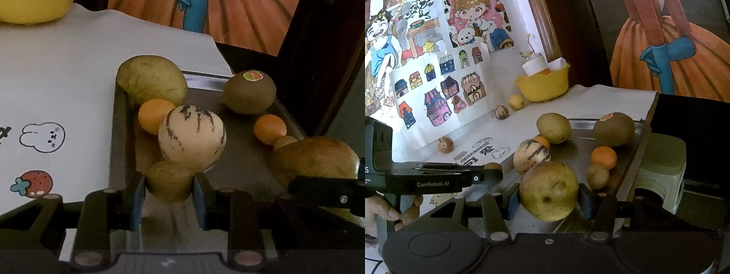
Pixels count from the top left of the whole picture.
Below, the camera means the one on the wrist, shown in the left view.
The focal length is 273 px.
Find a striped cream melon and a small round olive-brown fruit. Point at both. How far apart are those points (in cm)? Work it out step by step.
Striped cream melon: at (191, 137), depth ≈ 19.0 cm
Small round olive-brown fruit: at (169, 180), depth ≈ 13.8 cm
Gap in the image plane ≈ 2.3 cm
Depth gap = 19.0 - 13.8 = 5.2 cm
Distance = sqrt(gap in the image plane^2 + depth gap^2) = sqrt(2.3^2 + 5.2^2) = 5.7 cm
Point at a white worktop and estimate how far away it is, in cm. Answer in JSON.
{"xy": [38, 79], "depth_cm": 28.4}
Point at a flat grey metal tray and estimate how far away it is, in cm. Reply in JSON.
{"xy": [122, 152], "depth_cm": 20.1}
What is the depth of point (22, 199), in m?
0.158
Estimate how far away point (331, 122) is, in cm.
76.6
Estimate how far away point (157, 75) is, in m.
0.254
